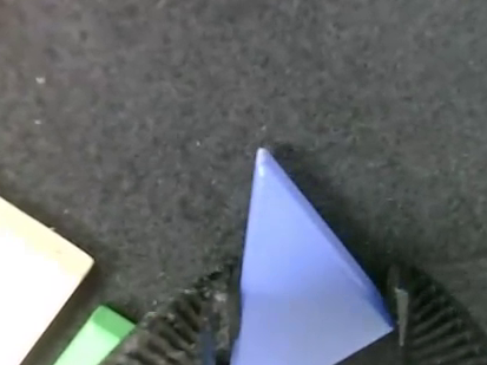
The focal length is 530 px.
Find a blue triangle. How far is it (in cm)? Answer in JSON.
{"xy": [314, 310], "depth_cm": 11.1}
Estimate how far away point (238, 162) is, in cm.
10.7
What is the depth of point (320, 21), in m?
0.096
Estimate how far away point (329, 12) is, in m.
0.095
